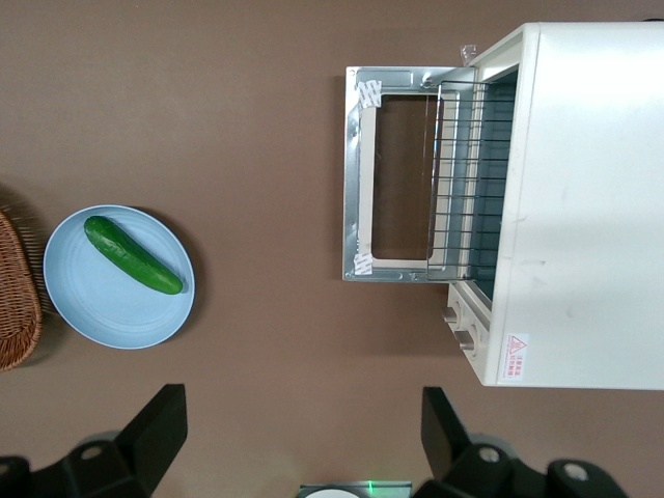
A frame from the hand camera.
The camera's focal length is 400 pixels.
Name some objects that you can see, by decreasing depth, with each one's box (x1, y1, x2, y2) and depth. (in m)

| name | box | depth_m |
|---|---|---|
| brown wicker basket | [0, 211, 43, 371] | 0.622 |
| light blue plate | [44, 204, 195, 349] | 0.618 |
| green cucumber | [84, 216, 183, 295] | 0.561 |
| white toaster oven | [343, 22, 664, 389] | 0.370 |

